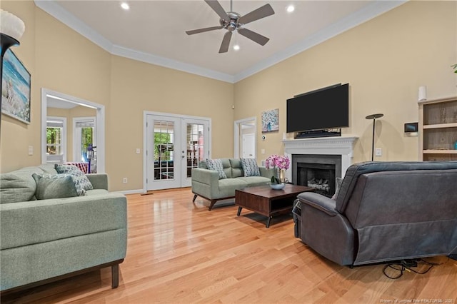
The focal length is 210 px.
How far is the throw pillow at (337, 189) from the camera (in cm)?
197.7
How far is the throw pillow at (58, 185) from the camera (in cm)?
161.0
